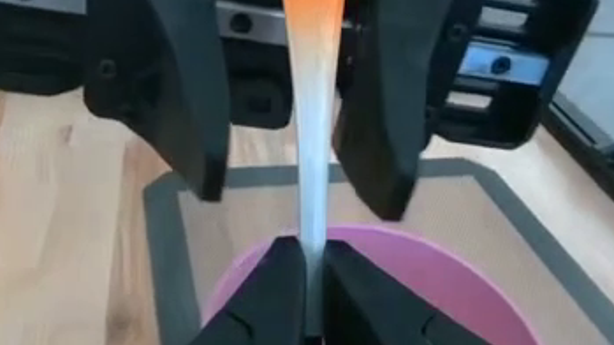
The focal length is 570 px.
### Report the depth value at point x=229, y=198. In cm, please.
41.8 cm.

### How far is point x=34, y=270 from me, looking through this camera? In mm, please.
332 mm.

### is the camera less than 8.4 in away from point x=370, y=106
Yes.

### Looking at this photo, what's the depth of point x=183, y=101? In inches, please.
4.4 in.

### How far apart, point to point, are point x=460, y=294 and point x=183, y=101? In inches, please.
8.5 in.

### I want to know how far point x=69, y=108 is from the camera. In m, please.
0.476 m.

